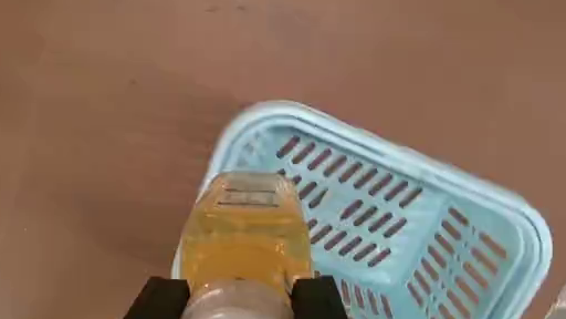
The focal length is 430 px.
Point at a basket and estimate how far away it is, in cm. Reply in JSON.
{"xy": [443, 244], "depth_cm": 53.0}
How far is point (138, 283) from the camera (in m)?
0.608
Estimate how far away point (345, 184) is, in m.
0.562
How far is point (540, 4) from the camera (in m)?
0.508
